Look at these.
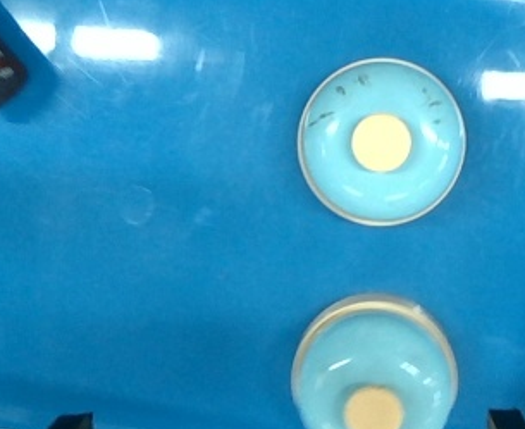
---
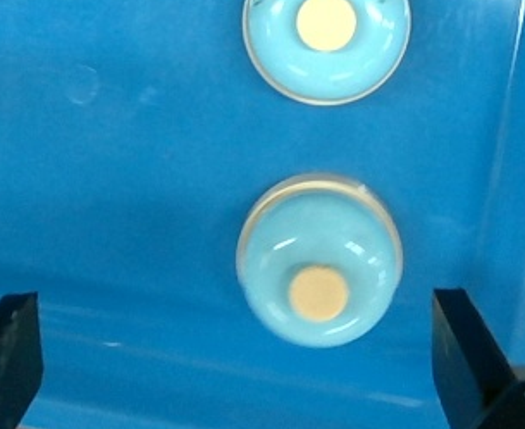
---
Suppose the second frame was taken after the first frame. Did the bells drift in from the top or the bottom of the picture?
The bottom
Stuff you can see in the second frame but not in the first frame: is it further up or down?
Down
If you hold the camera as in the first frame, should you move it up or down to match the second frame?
Down
